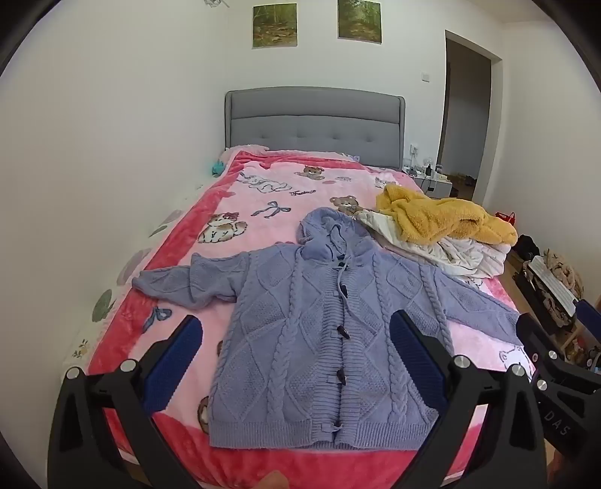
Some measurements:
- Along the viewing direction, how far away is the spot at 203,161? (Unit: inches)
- That's 57.5 inches.
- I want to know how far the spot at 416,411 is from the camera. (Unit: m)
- Roughly 0.311 metres from the viewpoint.
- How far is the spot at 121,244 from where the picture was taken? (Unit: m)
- Close to 0.747 metres.
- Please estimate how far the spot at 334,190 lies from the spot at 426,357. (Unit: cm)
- approx 118.8 centimetres
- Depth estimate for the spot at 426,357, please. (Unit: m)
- Looks like 0.072 metres.
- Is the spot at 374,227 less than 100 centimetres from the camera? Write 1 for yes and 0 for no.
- 1
